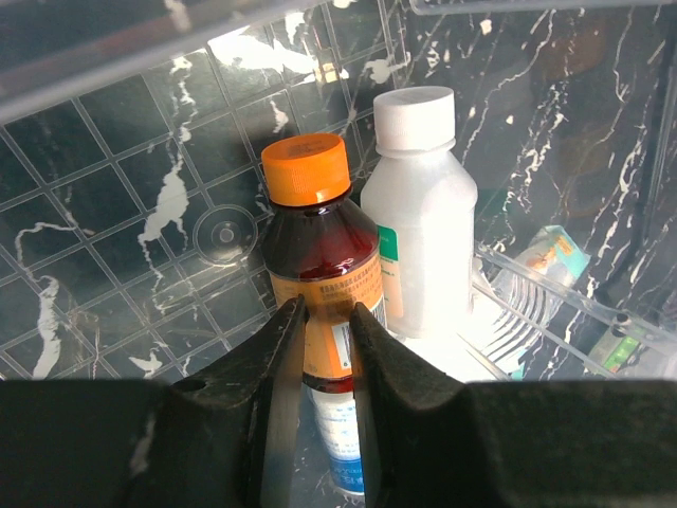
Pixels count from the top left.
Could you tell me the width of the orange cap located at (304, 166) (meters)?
0.026 m
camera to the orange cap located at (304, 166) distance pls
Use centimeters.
12.7 cm
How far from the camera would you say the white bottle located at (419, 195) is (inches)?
5.8 in
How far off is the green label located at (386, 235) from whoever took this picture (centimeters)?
15.4 cm
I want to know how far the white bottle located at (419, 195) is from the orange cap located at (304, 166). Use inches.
1.8 in
